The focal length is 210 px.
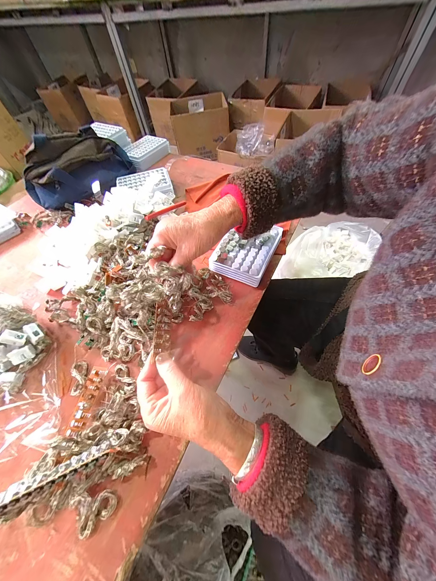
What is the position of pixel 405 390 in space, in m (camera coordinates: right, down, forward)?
(0.139, 0.074, 0.153)

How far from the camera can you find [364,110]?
25.5 cm

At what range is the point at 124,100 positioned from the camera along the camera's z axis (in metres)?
1.550

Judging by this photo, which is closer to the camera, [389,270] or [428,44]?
[389,270]

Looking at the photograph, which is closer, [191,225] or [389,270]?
[389,270]

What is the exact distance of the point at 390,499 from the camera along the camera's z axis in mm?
207

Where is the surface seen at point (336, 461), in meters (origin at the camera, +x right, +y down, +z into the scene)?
(0.137, 0.196, 0.237)

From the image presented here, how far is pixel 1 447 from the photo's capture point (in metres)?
0.246

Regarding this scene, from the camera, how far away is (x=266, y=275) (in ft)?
1.217

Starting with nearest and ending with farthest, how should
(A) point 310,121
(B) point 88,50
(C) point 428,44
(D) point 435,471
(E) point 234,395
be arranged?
(D) point 435,471, (E) point 234,395, (A) point 310,121, (C) point 428,44, (B) point 88,50

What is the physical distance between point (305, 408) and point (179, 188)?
0.811 meters

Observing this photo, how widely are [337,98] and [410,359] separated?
2307 millimetres

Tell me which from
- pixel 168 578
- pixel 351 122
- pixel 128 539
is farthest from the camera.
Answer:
pixel 168 578

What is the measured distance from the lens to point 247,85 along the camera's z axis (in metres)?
1.406

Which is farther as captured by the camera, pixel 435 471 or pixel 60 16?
pixel 60 16

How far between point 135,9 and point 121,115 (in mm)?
616

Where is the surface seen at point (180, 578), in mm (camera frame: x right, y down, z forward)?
(-67, 515, 366)

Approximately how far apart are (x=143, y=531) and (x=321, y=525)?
17.7 centimetres

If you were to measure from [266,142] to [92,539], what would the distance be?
1.733m

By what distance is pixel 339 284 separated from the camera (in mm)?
450

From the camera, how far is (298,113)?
1193 millimetres

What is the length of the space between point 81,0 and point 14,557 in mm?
2099

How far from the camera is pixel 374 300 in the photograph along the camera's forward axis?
21.6 centimetres
